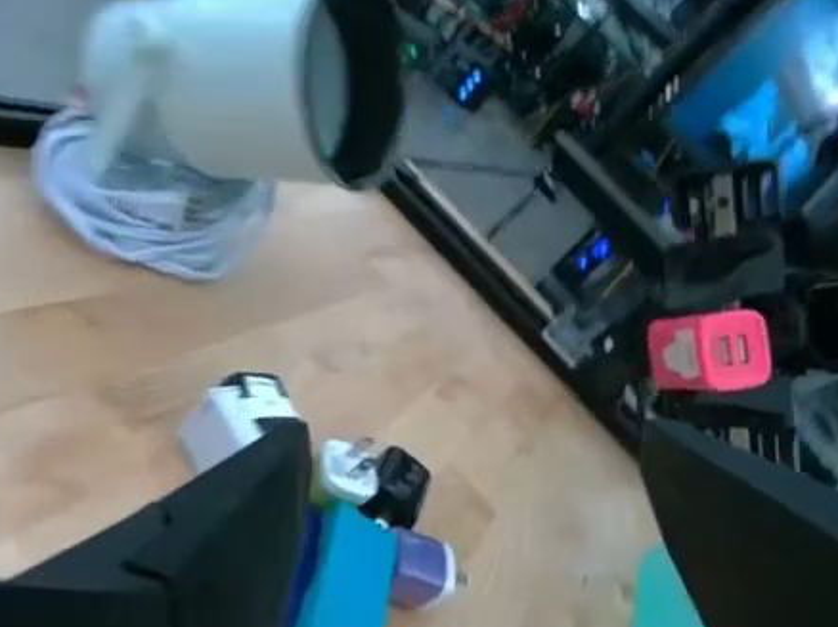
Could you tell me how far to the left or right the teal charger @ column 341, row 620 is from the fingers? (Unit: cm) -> Approximately 4.0 centimetres left.
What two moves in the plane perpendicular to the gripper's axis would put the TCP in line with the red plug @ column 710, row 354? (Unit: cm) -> Shift 11.3 centimetres right and 4.2 centimetres down.
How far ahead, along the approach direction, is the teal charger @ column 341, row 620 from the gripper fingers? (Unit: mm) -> That'd be 95 millimetres.
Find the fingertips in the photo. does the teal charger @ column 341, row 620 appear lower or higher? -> In the photo, the teal charger @ column 341, row 620 appears lower than the fingertips.
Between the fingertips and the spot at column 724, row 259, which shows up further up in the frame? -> In the frame, the spot at column 724, row 259 appears further up.
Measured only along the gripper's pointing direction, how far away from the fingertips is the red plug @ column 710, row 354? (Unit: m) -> About 0.146 metres along the axis.
